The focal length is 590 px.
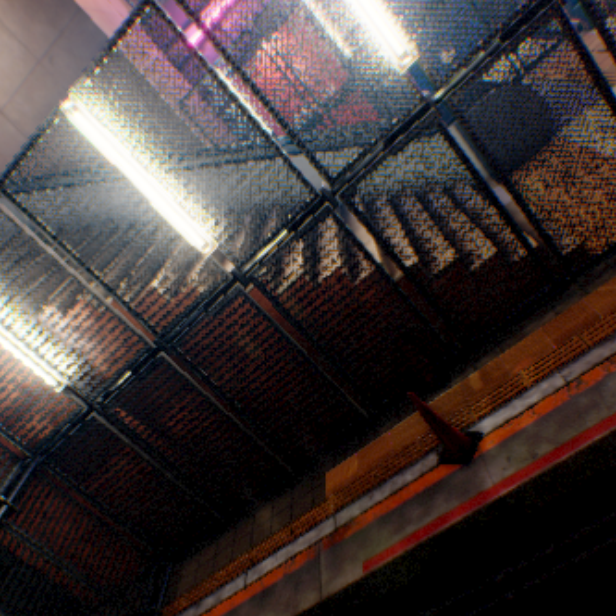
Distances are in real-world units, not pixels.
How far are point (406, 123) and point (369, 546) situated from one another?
4160 mm

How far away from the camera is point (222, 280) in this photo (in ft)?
21.6

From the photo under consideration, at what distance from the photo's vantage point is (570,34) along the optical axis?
19.0 feet

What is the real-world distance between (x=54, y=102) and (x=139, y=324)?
31.0 feet

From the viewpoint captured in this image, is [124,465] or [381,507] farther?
[124,465]

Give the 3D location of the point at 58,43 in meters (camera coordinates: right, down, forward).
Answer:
(-5.55, -5.69, 13.76)

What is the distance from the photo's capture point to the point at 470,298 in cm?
695

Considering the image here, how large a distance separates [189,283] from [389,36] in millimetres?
3066

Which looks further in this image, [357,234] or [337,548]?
[357,234]

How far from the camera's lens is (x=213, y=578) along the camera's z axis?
709cm

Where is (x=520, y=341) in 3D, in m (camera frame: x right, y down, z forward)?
(2.29, 0.42, 6.55)

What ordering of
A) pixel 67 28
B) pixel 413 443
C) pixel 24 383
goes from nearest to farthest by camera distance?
pixel 413 443 < pixel 24 383 < pixel 67 28

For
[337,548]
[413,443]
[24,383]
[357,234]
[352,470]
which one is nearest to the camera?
[337,548]

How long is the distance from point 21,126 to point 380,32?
11526mm

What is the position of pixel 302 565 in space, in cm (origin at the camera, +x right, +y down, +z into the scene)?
(-6, 282, 611)

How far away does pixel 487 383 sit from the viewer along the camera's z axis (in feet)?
20.9

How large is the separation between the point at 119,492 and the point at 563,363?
594cm

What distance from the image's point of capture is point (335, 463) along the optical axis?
7242 millimetres

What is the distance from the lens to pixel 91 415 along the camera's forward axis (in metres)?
7.20

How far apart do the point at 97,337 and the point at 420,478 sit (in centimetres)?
398

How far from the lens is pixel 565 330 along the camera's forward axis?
20.2 feet

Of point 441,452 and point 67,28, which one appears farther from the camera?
point 67,28

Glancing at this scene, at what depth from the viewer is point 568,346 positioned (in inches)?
233
